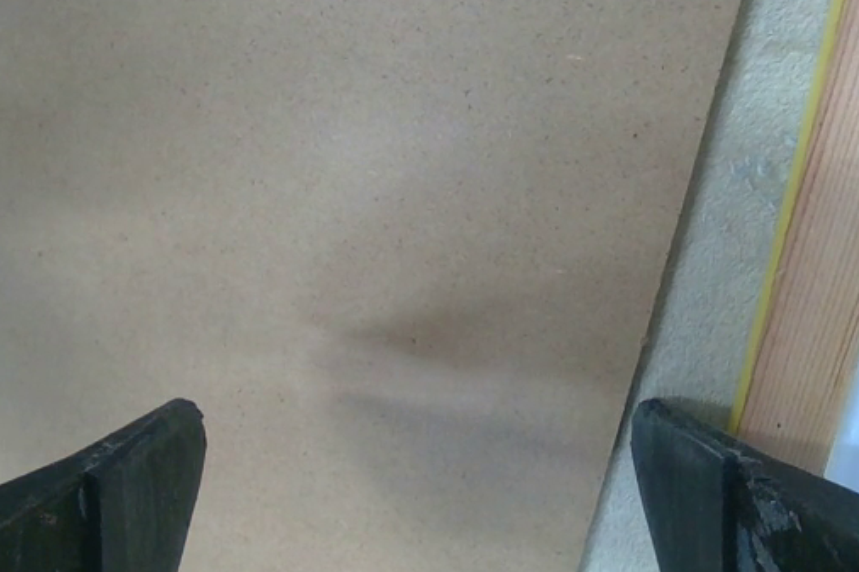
> How far from the tips of my gripper is the brown backing board seen at <255, 167>?
68 mm
